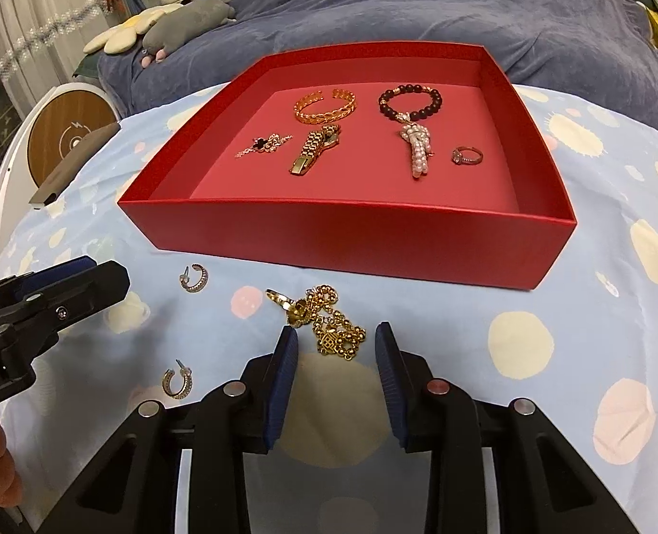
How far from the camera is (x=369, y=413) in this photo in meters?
0.108

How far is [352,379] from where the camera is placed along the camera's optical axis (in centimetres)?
11.8

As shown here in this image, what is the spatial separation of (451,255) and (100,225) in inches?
11.86

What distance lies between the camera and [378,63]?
24.6cm

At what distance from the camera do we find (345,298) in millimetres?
141

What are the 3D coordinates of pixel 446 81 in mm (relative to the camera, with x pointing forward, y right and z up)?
(240, 120, 189)

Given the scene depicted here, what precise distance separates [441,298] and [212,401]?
0.106 m

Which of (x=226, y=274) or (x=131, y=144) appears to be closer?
(x=226, y=274)

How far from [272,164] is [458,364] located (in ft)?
0.607

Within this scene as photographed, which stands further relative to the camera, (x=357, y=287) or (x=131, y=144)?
(x=131, y=144)

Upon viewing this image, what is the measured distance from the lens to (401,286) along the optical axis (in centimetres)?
13.9

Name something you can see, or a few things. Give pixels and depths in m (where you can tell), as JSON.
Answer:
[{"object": "red open box", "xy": [334, 238], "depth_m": 0.125}, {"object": "ring", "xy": [467, 155]}]

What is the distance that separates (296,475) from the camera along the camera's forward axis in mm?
98

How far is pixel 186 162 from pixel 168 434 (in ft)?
0.658

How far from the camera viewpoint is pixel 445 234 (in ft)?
0.342

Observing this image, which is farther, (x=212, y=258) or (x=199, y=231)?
(x=212, y=258)

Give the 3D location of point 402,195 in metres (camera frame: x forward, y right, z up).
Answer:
(0.170, 0.044, 0.043)

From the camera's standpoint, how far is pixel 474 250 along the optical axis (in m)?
0.107
